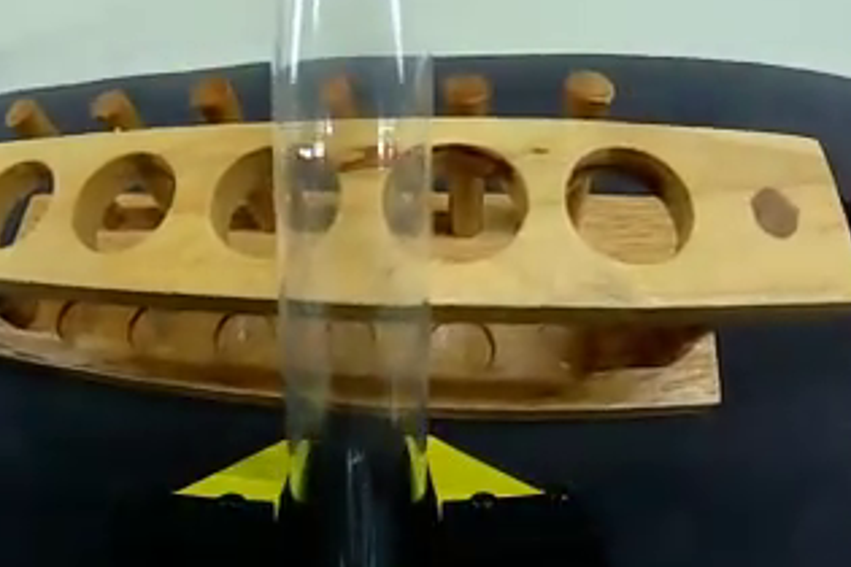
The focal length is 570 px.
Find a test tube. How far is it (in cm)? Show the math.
Pixel: (347, 155)
Endpoints: (282, 341), (428, 341)
Apparent span = 428 - 282 = 146 px
Actual span: about 2.1 cm
Depth = focal length * actual span / apparent span = 570 * 2.1 / 146 = 8.2 cm
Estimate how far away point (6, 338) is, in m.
0.168
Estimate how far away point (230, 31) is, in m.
1.473
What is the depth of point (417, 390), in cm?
8.6
